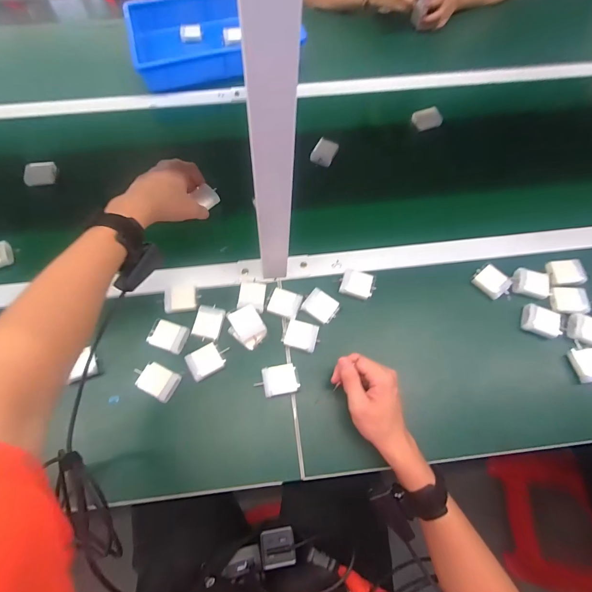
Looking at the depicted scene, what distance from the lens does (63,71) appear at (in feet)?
3.328

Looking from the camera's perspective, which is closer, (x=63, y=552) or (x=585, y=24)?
(x=63, y=552)

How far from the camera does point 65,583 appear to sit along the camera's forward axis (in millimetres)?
237

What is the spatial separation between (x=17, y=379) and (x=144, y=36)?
84.7 centimetres

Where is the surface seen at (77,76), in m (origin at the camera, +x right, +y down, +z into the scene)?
(-0.694, -0.695, 1.038)

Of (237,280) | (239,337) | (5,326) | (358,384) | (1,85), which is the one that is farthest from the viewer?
(1,85)

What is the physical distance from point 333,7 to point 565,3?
95.4 cm

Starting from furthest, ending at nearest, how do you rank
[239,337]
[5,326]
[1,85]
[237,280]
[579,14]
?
1. [579,14]
2. [1,85]
3. [237,280]
4. [239,337]
5. [5,326]

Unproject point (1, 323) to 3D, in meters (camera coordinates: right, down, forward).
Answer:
(-0.244, 0.023, 0.263)

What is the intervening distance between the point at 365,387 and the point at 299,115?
3.193ft

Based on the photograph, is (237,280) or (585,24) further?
(585,24)

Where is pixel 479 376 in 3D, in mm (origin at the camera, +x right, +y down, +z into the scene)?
(272, 120, 495)

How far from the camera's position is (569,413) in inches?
19.04

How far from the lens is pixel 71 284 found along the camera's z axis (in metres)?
0.331

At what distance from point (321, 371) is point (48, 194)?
98.9 cm

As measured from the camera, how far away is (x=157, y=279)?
1.663 feet

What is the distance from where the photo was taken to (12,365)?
10.09 inches

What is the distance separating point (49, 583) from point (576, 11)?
76.74 inches

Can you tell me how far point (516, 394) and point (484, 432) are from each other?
0.081 m

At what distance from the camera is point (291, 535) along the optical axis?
48.8 cm

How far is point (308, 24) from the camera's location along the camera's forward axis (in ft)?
3.037

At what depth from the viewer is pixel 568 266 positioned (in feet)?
1.795
